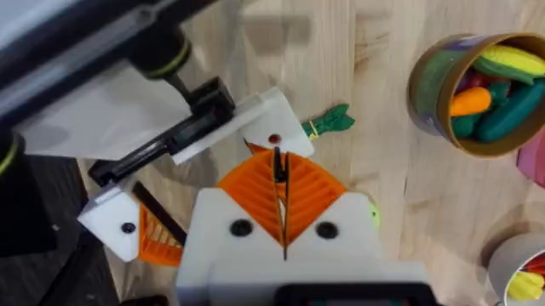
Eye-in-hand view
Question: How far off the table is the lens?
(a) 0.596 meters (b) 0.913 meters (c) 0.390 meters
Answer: (c) 0.390 meters

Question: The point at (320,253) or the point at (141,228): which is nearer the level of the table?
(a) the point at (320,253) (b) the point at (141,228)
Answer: (b) the point at (141,228)

